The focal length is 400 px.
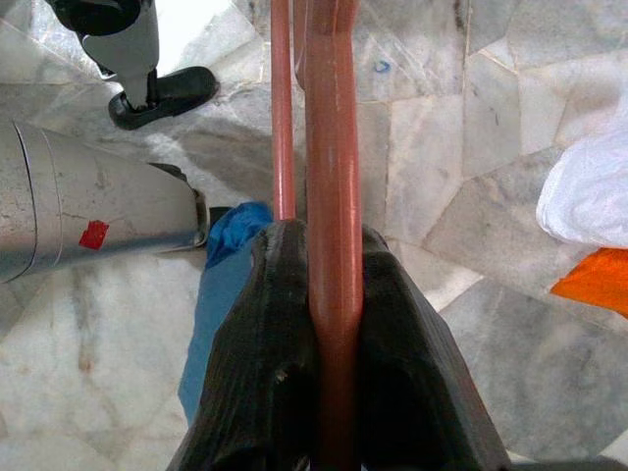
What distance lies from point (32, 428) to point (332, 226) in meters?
0.905

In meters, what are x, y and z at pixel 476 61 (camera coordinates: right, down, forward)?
(0.321, -0.341, 0.795)

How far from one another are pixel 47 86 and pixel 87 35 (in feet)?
1.266

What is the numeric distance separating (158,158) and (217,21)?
10.68 inches

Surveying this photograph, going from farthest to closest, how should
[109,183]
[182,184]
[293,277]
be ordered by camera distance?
[182,184]
[109,183]
[293,277]

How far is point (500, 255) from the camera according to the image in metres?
0.806

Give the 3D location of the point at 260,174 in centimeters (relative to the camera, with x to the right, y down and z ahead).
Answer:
(-10.1, -10.5, 73.1)

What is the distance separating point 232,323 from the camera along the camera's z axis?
62mm

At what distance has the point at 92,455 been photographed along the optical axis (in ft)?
2.400

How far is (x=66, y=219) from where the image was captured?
20.6 centimetres

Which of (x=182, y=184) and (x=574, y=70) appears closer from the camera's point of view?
(x=182, y=184)

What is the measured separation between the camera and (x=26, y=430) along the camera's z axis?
716mm

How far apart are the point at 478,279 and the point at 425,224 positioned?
158mm

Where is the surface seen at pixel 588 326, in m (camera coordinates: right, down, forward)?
(0.571, 0.199, 0.833)

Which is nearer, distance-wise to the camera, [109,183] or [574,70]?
[109,183]

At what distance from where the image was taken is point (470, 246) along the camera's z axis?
79.8cm

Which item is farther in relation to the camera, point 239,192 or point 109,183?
point 239,192

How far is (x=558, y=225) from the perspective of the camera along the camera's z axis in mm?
758

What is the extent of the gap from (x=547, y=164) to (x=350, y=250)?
0.899m

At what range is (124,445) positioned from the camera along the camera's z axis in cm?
73.7

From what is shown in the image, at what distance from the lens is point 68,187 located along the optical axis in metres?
0.208

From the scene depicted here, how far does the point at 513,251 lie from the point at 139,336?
0.745 metres

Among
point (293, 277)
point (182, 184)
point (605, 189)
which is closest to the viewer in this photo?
point (293, 277)
